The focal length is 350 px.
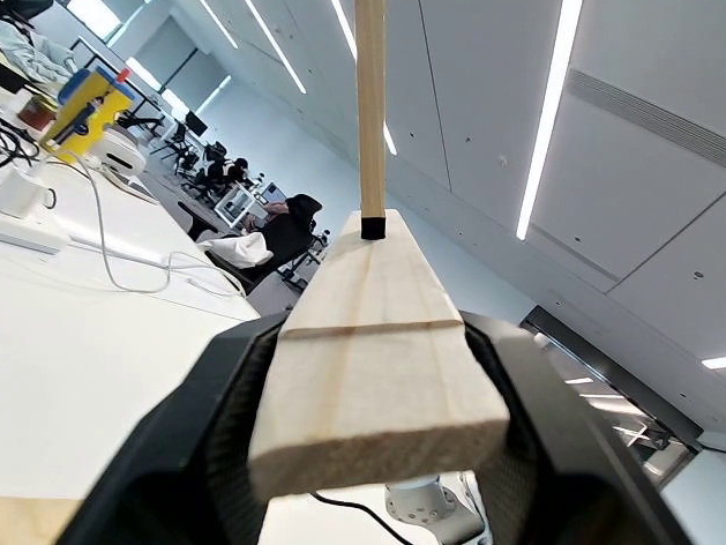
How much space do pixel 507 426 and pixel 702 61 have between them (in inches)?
96.63

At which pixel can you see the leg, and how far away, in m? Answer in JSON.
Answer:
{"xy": [374, 364], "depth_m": 0.066}

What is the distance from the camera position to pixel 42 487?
21.8 centimetres

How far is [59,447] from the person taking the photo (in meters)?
0.25

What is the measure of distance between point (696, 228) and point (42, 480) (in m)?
3.27

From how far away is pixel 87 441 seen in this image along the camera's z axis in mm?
272

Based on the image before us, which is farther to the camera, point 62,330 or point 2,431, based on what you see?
point 62,330

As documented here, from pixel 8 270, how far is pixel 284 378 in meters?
0.47

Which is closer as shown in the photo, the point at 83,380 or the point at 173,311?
the point at 83,380

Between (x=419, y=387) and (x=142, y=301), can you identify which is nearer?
(x=419, y=387)

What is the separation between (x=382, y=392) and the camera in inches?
2.35

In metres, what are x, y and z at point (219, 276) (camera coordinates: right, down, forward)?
(-0.365, 0.012, 0.900)

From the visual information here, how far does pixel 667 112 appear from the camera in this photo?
1945 millimetres

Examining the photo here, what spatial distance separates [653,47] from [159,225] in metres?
2.35

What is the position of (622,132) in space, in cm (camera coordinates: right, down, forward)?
(162.7, -87.5, 222.7)

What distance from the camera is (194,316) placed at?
0.60m

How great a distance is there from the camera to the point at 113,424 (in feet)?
1.00

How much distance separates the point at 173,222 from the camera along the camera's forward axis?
1.02 metres
